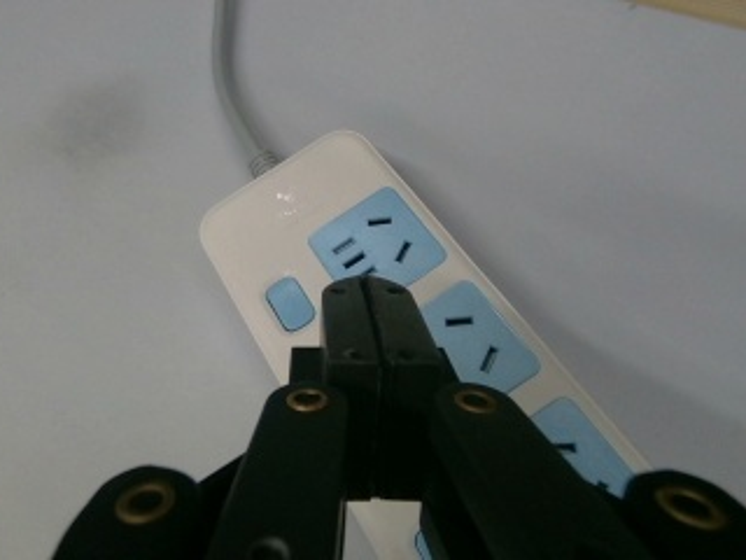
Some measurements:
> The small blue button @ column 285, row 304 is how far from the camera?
The camera is 16.4 centimeters from the small blue button @ column 285, row 304.
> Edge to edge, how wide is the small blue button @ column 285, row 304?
About 1.2 centimeters, judging by the image.
